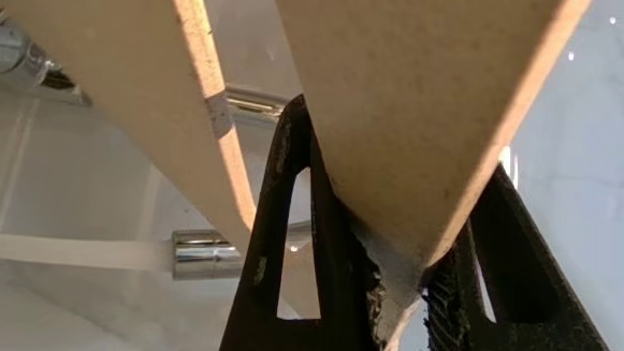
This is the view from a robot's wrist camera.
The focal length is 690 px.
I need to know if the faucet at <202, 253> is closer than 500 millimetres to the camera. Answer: Yes
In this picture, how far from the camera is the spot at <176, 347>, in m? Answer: Somewhere near 0.526 metres.
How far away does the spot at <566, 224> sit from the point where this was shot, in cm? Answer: I'd say 52.9 centimetres.
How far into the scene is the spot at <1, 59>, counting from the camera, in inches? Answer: Estimated at 18.0 inches.
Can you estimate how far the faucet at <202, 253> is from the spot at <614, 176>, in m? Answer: Looks like 0.350 metres.
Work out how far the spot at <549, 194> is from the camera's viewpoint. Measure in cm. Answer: Looks like 53.3 centimetres.
